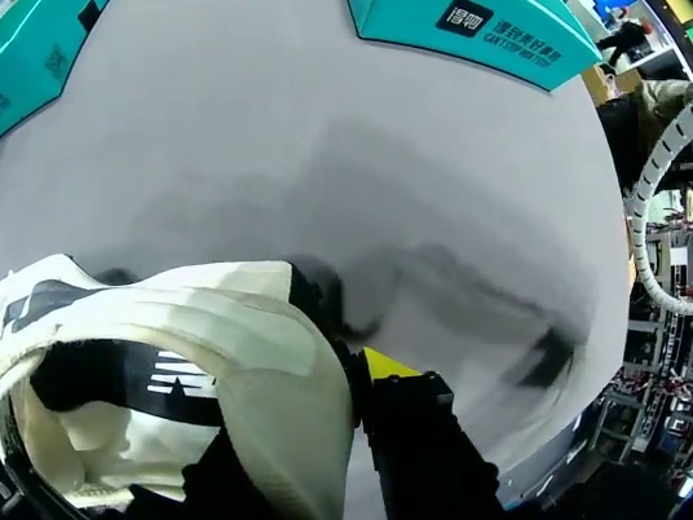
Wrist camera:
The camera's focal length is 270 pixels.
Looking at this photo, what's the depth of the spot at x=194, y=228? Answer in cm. 20.2 cm.
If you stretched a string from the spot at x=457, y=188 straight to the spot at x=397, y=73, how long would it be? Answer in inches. 5.7 in.
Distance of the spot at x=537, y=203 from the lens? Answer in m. 0.285 m.
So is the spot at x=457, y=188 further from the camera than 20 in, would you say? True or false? False.
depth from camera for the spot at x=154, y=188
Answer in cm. 19.3 cm.
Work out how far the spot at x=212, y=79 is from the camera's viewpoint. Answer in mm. 205 mm.
